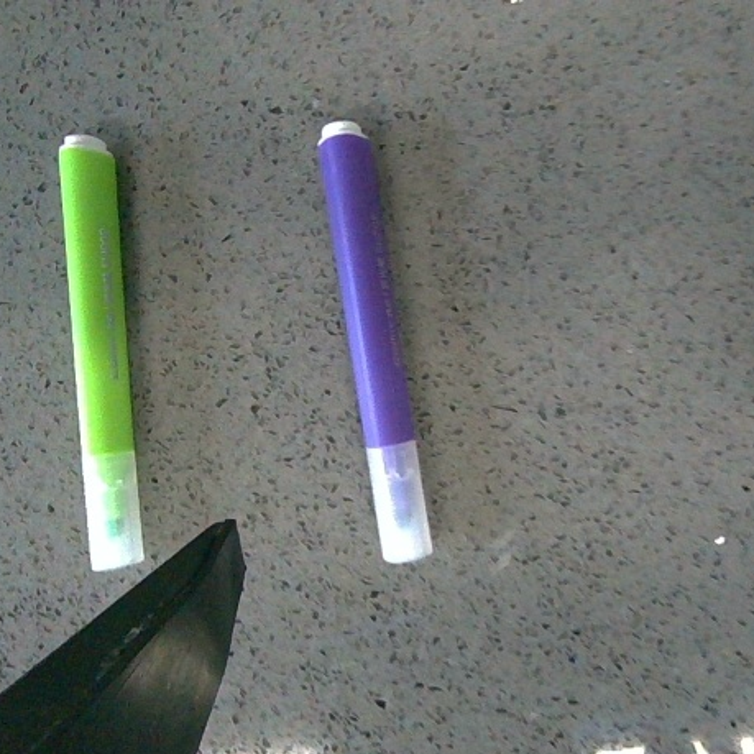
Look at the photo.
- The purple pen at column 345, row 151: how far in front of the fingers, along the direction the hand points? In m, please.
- Approx. 0.130m.
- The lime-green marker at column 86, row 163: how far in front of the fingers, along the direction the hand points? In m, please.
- Approx. 0.131m.
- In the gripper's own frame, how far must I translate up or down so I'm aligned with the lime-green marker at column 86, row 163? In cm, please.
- Up 3.4cm.
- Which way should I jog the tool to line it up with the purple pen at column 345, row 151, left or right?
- Left.
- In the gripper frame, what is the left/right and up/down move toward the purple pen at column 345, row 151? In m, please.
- Left 0.035m and up 0.037m.
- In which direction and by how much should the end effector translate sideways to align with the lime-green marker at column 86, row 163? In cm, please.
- Left 11.5cm.
